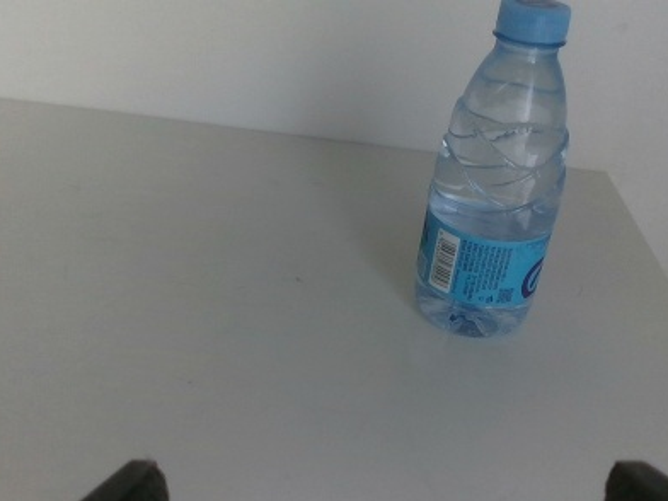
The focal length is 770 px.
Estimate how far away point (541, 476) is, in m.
0.34
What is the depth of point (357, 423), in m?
0.35
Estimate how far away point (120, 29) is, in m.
0.60
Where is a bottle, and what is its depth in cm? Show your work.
Location: (498, 176)
Edges: (440, 152), (562, 181)
Size in pixels = sqrt((562 - 440)**2 + (181 - 152)**2) = 125 px
Physical size ~ 6.1 cm
Depth = focal length * physical size / size in pixels = 770 * 6.1 / 125 = 37.6 cm
